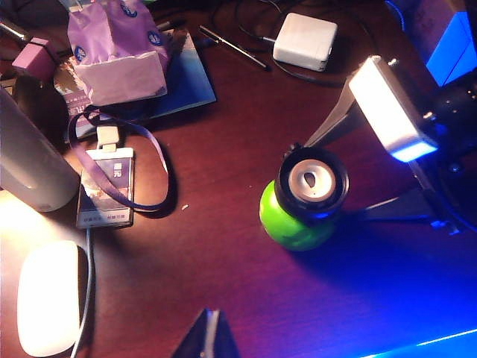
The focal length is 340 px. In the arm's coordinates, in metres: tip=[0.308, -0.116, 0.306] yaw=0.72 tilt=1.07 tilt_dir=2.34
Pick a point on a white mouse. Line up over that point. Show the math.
White mouse: pixel (48, 309)
Going straight down, the gripper lands: below the image
Gap right in the image ≈ -0.204 m
Gap up in the image ≈ 0.050 m
Image right, in the arm's axes = (cos(yaw), sin(yaw)) = (cos(0.72), sin(0.72)) = (0.752, 0.659)
Image up, in the arm's axes = (-sin(yaw), cos(yaw)) = (-0.659, 0.752)
Move = gap right × image right + gap up × image up = -0.204 × (0.752, 0.659) + 0.050 × (-0.659, 0.752) = (-0.186, -0.097) m
Target = tip + move = (0.308, -0.116) + (-0.186, -0.097) = (0.122, -0.213) m
Length of the move = √((-0.186)² + (-0.097)²) = 0.210 m
Lined up to begin with (within 0.02 m)? 0.210 ≥ 0.02, so no
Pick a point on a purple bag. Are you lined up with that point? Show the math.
Purple bag: pixel (118, 44)
Going straight down, the gripper lands: below the image
Gap right in the image ≈ -0.157 m
Gap up in the image ≈ 0.326 m
Image right, in the arm's axes = (cos(yaw), sin(yaw)) = (cos(0.72), sin(0.72)) = (0.752, 0.659)
Image up, in the arm's axes = (-sin(yaw), cos(yaw)) = (-0.659, 0.752)
Move = gap right × image right + gap up × image up = -0.157 × (0.752, 0.659) + 0.326 × (-0.659, 0.752) = (-0.333, 0.142) m
Target = tip + move = (0.308, -0.116) + (-0.333, 0.142) = (-0.025, 0.026) m
Length of the move = √((-0.333)² + 0.142²) = 0.362 m
Lined up (within 0.02 m)? 0.362 ≥ 0.02, so no
